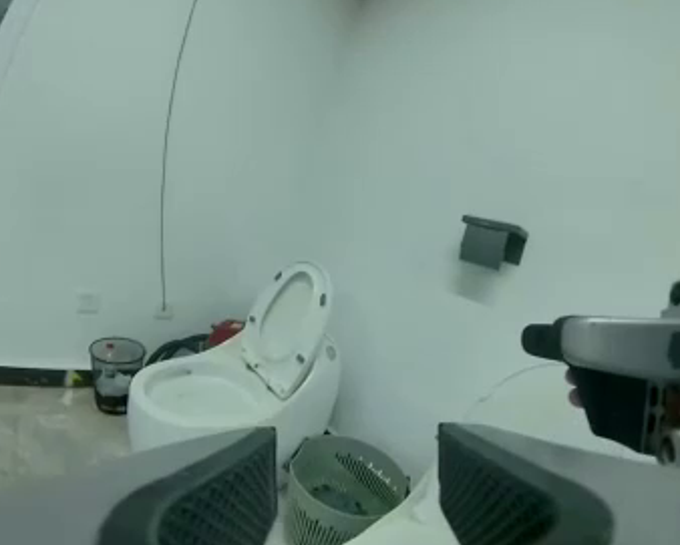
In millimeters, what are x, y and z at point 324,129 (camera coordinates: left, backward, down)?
(89, -1588, -792)

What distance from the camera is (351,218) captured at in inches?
53.20

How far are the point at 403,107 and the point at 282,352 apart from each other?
43.57 inches

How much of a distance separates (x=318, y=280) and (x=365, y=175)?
24.24 inches

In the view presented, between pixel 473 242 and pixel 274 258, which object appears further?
pixel 274 258

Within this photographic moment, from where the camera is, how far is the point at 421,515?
526 mm

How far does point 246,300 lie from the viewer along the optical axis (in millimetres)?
1599

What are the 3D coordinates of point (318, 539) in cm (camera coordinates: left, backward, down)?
(6.7, -66.8, 73.3)

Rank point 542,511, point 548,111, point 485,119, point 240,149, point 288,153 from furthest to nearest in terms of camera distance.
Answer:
point 288,153 > point 240,149 > point 485,119 > point 548,111 > point 542,511

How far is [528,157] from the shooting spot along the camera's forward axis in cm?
81.3

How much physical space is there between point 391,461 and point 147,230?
131.8 centimetres

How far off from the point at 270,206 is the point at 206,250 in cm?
39.7

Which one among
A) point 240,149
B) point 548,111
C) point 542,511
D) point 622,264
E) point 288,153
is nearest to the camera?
point 542,511

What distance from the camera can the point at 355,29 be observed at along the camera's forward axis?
153.2cm

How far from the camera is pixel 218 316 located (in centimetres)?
151.8

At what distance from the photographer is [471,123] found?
37.95 inches

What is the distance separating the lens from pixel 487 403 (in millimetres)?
567

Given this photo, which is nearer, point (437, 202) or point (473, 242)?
point (473, 242)

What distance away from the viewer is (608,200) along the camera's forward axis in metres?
0.637

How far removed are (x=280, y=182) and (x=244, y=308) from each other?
2.308 ft

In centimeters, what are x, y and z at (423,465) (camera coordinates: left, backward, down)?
(-29.0, -94.0, 68.8)

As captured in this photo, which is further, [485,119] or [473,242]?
[485,119]

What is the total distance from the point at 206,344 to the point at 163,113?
1.074 m
